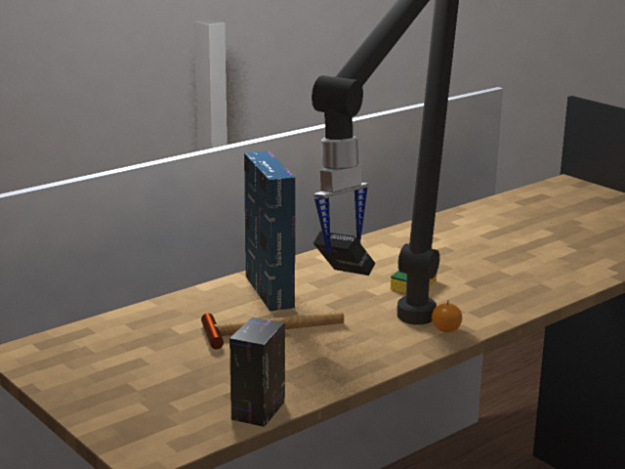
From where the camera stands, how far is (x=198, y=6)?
5.065 metres

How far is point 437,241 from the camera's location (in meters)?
2.651

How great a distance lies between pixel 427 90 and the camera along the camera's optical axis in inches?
83.36

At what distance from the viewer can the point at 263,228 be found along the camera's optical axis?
2.253 metres

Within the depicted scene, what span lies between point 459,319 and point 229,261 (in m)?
0.799

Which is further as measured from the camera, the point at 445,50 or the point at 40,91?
the point at 40,91

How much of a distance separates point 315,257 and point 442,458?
1.211m

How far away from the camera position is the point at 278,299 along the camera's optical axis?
7.453 feet

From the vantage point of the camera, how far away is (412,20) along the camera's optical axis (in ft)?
6.382

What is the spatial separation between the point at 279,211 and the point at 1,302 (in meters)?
0.673

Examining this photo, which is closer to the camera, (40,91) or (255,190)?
(255,190)

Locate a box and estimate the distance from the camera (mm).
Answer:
(257, 371), 1818 mm

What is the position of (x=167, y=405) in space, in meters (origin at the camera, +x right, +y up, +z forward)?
(-0.253, -0.299, 1.914)

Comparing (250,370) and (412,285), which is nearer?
(250,370)

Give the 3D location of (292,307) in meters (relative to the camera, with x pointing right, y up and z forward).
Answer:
(-0.042, -0.152, 2.289)

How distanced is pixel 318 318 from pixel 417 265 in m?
0.223

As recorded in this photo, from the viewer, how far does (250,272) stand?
7.855 ft

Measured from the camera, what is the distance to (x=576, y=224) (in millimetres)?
2774
